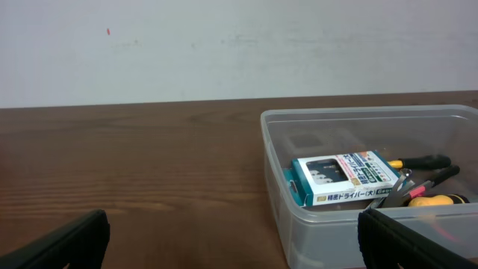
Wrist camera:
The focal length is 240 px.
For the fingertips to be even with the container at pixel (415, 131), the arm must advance 0.27 m.
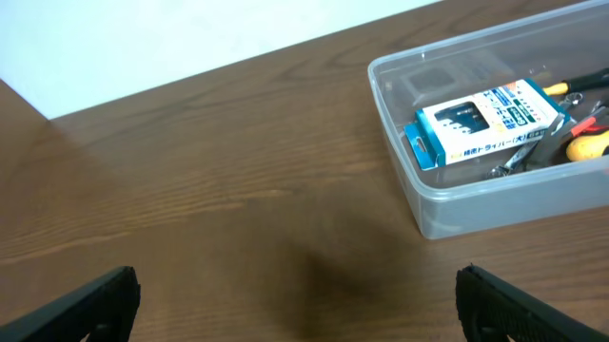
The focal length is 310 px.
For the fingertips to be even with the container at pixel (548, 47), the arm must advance 0.30 m.
